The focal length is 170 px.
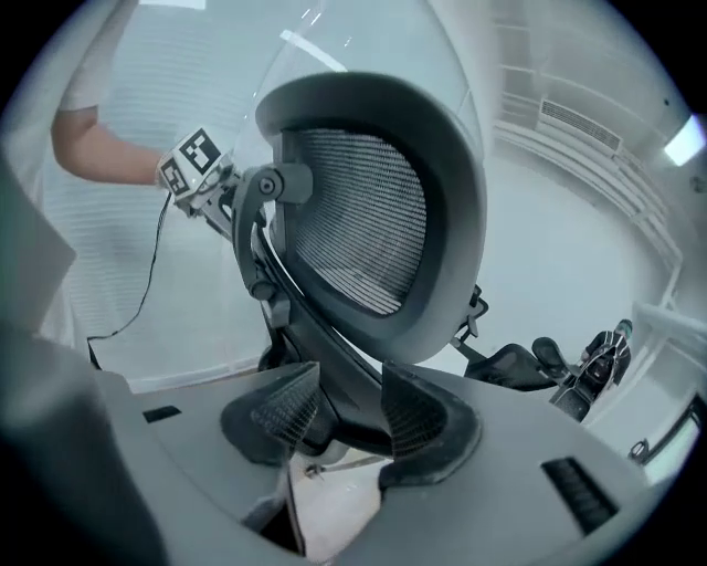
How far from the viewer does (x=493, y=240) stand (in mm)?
1679

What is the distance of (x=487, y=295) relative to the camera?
1784 mm

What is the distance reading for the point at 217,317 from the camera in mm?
794

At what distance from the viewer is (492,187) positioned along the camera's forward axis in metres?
1.575

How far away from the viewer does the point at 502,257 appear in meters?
1.633

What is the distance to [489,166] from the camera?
1.528 meters

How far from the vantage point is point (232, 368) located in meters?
0.936

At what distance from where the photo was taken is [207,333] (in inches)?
30.83
